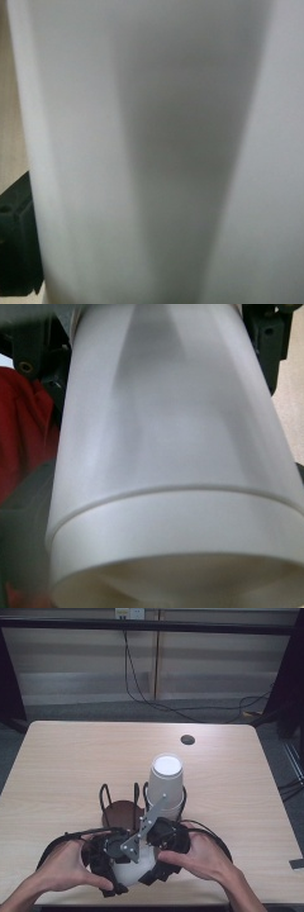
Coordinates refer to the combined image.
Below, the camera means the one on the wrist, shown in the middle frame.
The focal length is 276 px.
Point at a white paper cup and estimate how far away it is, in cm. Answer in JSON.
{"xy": [173, 450], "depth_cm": 5.3}
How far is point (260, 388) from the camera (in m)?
0.068
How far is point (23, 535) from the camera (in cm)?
6.7
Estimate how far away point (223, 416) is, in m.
0.058
